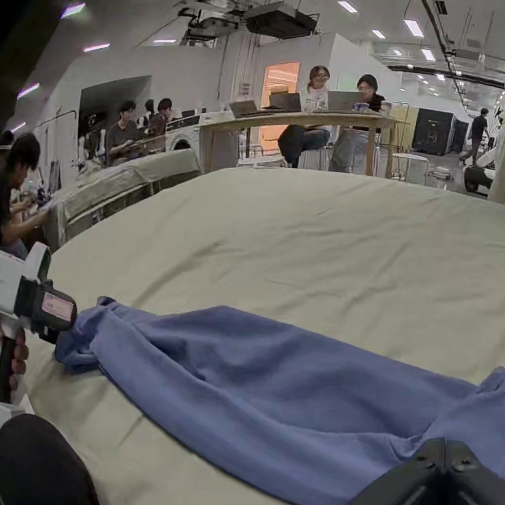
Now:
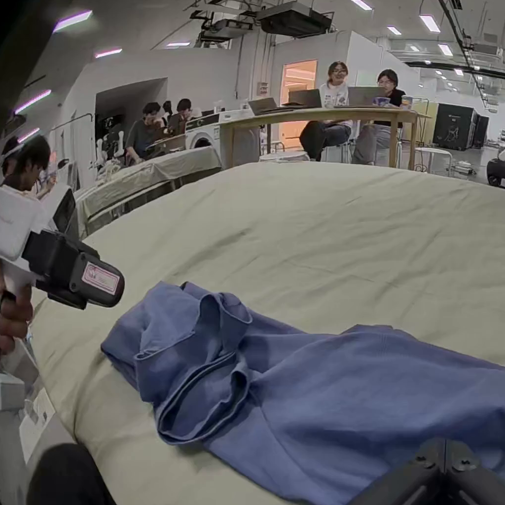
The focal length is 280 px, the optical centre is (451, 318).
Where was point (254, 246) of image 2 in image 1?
[227, 259]
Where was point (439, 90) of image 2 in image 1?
[420, 94]
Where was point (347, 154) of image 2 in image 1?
[326, 158]
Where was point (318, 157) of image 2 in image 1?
[295, 162]
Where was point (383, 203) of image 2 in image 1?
[355, 214]
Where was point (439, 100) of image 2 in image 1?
[419, 104]
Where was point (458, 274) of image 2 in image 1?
[423, 288]
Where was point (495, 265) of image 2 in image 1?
[461, 278]
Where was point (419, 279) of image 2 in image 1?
[385, 294]
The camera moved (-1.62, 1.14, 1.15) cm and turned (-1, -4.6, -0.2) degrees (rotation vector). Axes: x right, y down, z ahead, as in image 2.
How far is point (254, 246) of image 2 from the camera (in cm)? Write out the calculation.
Match in image 1: (227, 259)
Lens distortion: too large to triangulate
Estimated depth ≈ 34.9 cm
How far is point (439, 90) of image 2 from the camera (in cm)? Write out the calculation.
Match in image 1: (420, 94)
Lens distortion: too large to triangulate
Estimated depth ≈ 586.9 cm
